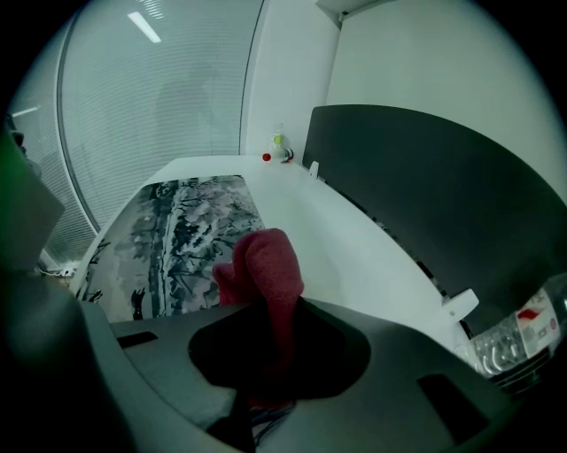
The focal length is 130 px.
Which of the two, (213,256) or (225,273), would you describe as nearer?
(225,273)

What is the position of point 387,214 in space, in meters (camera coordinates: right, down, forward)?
(0.224, -0.031, 0.243)

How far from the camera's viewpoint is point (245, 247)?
0.12m

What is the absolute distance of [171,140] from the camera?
0.50 metres

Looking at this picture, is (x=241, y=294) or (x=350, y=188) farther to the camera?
(x=350, y=188)

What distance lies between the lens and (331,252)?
0.19 metres

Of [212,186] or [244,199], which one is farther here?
[212,186]

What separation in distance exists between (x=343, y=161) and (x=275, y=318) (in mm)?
398

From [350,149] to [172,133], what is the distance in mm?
813

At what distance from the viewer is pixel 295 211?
26.9 cm

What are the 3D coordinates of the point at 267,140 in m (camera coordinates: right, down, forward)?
(-0.085, -0.482, 0.648)

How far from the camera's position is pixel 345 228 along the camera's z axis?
0.25 m

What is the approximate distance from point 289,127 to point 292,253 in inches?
30.32

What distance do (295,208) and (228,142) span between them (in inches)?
24.80

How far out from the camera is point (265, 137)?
2.085 ft

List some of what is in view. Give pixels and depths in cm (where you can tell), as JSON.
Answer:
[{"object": "clear bottle", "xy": [514, 336]}, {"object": "cloth", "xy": [266, 266], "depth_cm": 10.8}]

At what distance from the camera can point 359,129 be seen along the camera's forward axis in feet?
0.85

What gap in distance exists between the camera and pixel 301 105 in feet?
1.85
